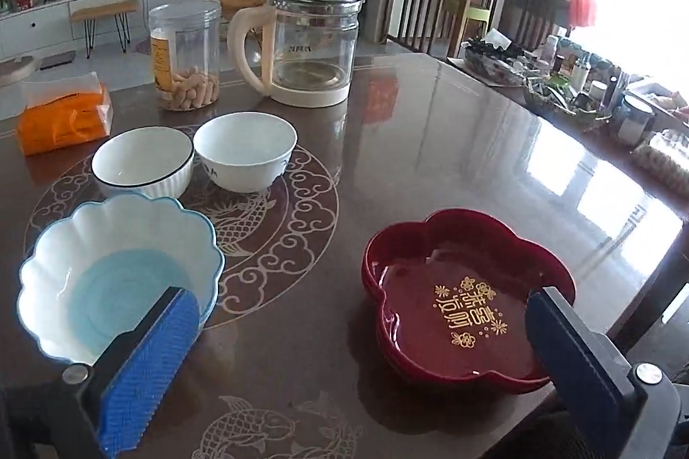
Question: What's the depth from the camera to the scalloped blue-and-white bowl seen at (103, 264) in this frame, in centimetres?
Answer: 29.0 centimetres.

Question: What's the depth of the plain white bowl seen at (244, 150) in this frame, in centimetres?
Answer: 44.0 centimetres.

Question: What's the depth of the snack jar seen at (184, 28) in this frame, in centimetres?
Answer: 48.9 centimetres.

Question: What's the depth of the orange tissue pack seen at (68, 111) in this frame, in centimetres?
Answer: 42.6 centimetres.

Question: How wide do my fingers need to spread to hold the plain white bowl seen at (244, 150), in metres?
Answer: 0.105 metres.

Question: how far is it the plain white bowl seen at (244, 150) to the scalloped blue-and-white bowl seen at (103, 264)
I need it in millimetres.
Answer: 209 millimetres.

